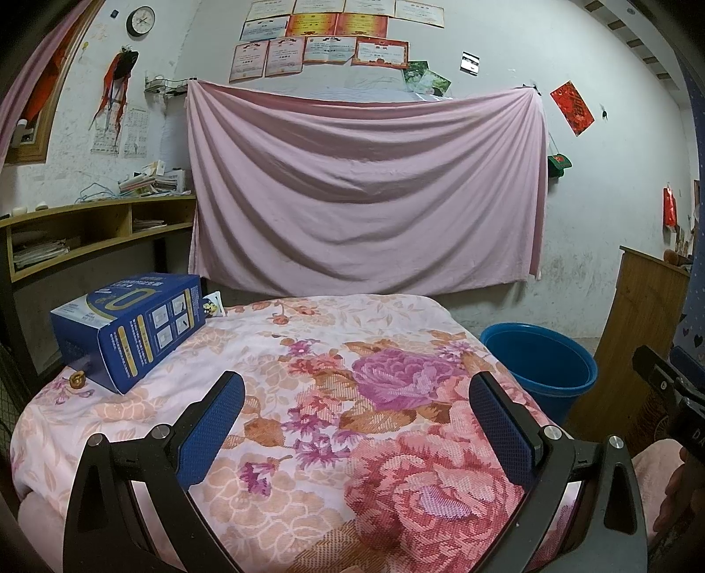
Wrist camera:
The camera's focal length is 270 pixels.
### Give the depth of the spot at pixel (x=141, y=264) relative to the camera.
1109mm

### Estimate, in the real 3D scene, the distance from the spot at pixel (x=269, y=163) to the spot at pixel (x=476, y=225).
1003mm

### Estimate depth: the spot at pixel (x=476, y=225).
1162mm

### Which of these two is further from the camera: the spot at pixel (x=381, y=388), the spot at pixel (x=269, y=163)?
the spot at pixel (x=269, y=163)

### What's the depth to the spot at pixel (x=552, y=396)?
307mm

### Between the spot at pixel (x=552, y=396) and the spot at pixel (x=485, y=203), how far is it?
1067mm

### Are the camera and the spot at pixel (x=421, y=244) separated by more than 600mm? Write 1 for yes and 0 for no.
1

